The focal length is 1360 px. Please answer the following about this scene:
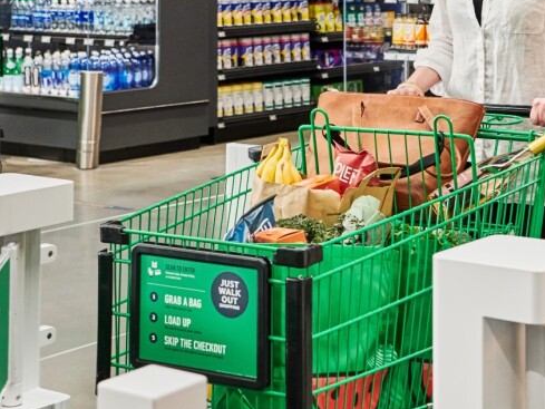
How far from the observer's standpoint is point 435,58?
10.8 ft

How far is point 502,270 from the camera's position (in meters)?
1.50

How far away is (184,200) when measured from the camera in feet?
7.97

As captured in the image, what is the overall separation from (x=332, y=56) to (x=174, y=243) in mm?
9400

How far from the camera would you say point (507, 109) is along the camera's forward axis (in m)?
2.90

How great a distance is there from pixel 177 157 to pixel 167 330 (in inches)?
295

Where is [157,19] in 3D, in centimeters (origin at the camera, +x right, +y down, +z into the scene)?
(-80, -128, 946)

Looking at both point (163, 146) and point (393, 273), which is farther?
point (163, 146)

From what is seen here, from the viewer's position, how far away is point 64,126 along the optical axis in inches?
365

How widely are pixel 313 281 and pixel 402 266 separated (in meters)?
0.25

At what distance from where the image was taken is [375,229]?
2.19 meters

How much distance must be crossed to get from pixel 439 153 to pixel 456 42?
2.61 ft

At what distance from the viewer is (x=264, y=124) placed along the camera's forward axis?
35.2ft

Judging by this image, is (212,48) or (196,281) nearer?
(196,281)

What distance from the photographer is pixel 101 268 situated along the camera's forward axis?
2121 millimetres

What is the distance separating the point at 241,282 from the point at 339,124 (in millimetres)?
779

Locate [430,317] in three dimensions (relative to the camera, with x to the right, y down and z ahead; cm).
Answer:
(27, 19, 228)

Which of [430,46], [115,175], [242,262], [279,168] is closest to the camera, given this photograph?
[242,262]

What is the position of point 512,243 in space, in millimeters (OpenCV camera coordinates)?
(290, 48, 1635)

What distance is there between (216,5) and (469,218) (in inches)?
297

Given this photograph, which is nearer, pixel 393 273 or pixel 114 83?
pixel 393 273

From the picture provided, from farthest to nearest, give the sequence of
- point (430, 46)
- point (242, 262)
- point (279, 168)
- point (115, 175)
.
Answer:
1. point (115, 175)
2. point (430, 46)
3. point (279, 168)
4. point (242, 262)

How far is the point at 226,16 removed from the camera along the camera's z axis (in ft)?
33.4
